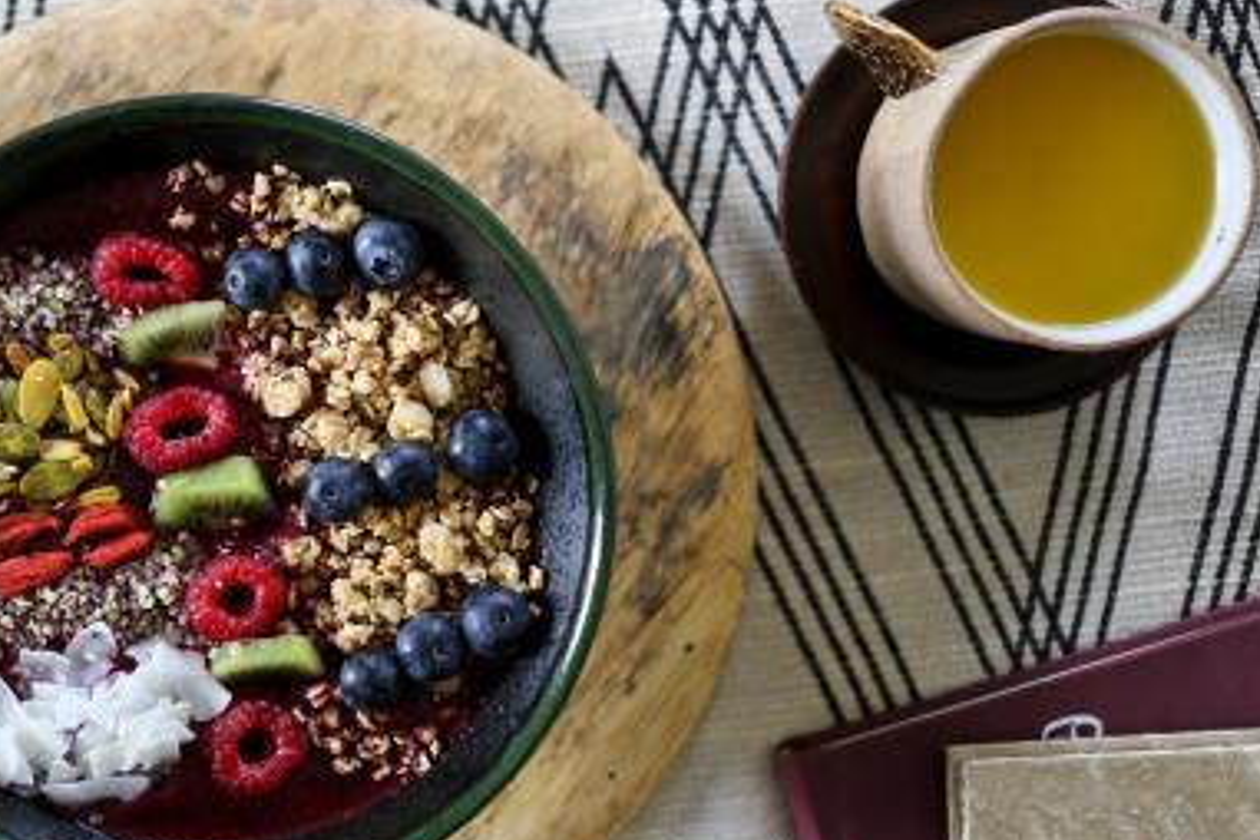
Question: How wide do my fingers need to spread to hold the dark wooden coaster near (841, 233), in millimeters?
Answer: approx. 87mm

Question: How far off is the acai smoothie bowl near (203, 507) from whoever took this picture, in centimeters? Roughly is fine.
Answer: approx. 69cm

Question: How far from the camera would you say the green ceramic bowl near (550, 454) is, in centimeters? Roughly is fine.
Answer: approx. 70cm

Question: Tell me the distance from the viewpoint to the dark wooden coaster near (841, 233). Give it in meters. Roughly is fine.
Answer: approx. 0.71m

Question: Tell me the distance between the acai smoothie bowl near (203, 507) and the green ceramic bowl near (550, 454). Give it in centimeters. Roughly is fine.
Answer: approx. 7cm

